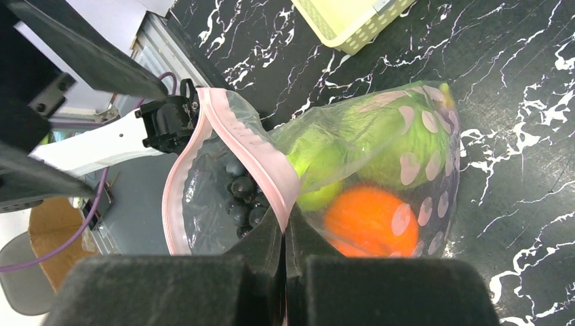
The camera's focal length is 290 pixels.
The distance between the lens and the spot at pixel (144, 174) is 68.0 centimeters.
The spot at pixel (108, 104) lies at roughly 73.1 centimeters from the camera.
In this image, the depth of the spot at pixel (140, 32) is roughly 66.1 centimeters.
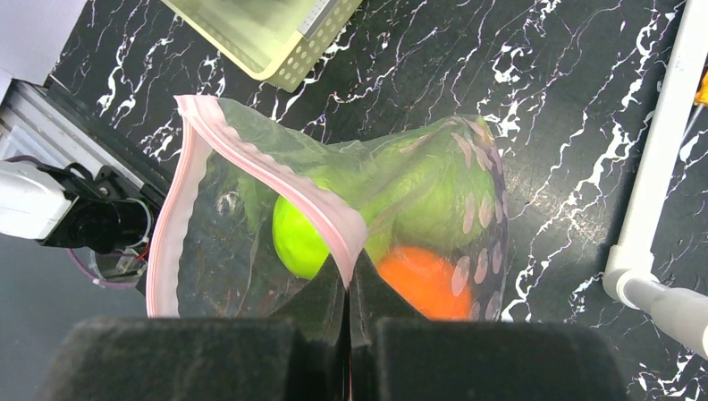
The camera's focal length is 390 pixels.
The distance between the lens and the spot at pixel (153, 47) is 53.5 centimeters.
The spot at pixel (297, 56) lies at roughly 42.0 centimeters from the camera.
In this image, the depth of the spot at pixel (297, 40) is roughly 38.6 centimeters.
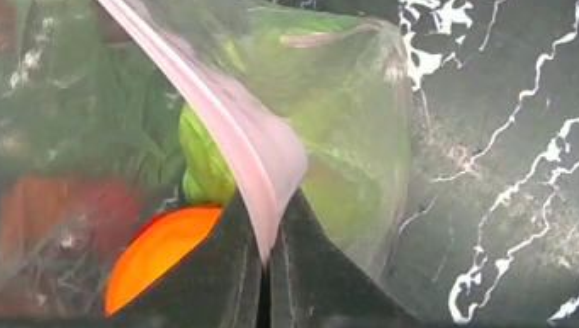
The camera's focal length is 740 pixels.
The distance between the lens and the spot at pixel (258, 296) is 9.4 centimeters.
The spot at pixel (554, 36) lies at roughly 42.5 centimeters from the camera.
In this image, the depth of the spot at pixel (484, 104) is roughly 42.7 centimeters.
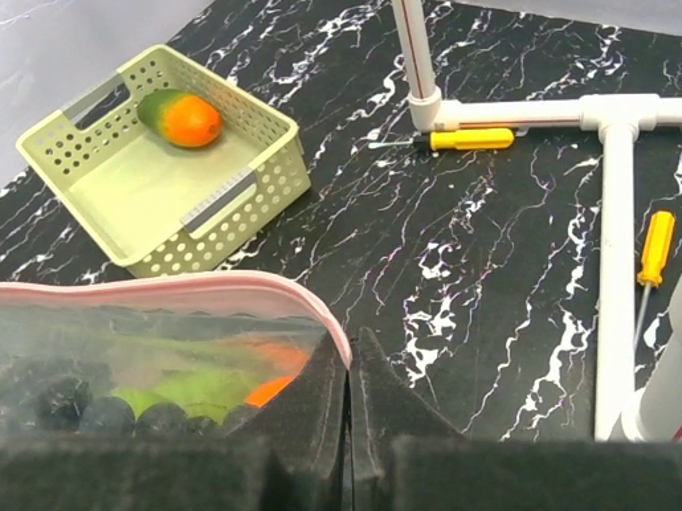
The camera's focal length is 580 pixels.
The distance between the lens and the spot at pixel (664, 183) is 50.5 centimeters.
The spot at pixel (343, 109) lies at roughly 67.8 centimeters from the camera.
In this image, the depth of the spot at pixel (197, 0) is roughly 93.1 centimeters.
